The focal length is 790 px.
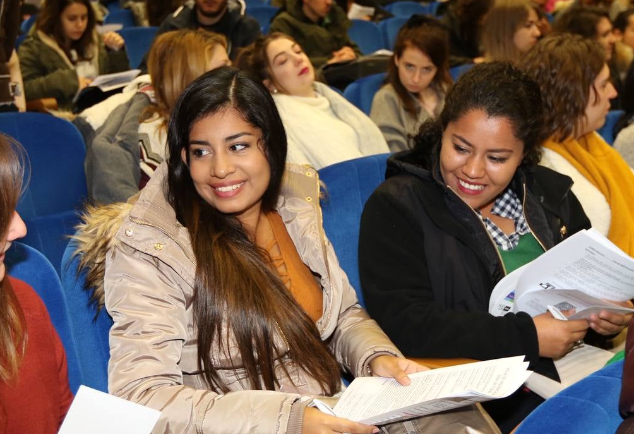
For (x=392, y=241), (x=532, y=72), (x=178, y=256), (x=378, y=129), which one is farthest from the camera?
(x=378, y=129)

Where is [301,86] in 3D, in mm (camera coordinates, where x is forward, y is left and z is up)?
(3252, 64, 537)

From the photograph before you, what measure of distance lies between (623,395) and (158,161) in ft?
6.35

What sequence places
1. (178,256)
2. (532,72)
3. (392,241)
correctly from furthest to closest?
(532,72) > (392,241) > (178,256)

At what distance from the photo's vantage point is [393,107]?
3635 millimetres

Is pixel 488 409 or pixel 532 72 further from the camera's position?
pixel 532 72

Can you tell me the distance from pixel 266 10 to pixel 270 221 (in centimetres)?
559

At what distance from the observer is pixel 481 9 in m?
5.43

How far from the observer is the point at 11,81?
2.97 metres

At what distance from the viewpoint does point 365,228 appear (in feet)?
6.72

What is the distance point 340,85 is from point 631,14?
2.52 m

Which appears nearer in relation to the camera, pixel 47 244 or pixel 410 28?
pixel 47 244

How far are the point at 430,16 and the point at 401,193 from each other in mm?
2030

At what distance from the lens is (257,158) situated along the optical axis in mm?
1824

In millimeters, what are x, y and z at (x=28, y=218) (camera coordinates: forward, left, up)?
(2511, 926, -4)

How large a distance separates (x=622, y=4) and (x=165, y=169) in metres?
9.29

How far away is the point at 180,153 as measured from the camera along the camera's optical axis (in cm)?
179

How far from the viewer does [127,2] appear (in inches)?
258

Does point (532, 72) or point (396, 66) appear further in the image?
point (396, 66)

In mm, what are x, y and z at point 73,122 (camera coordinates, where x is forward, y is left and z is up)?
(3201, 993, 386)

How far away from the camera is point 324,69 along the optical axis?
4798 millimetres

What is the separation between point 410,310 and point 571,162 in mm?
1050

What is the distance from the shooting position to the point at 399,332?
1941mm
